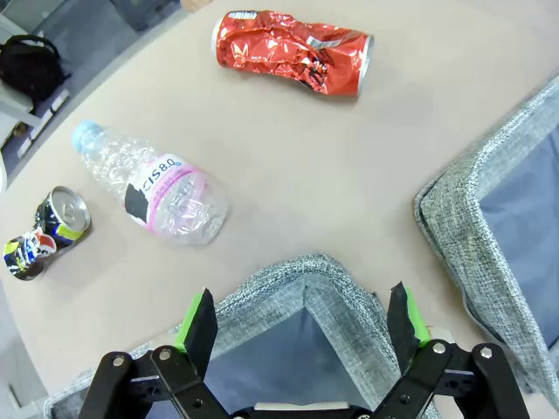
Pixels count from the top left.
Question: does the camera sit more than 60 centimetres from the surface at (136,85)
Answer: nope

Question: How long would a straight line from the surface at (36,84) to the bare table @ (348,166) be? No need to be exact. Say it as you would aloud.
Answer: two hundred five centimetres

Question: From the camera, how far is the surface at (120,194)? No need to be exact. Say it as you would aloud.
Answer: twenty-three centimetres

Question: Along the viewing direction, how far away is the bare table @ (348,166)? No need to be exact. Say it as you would aloud.
Answer: twenty-four centimetres

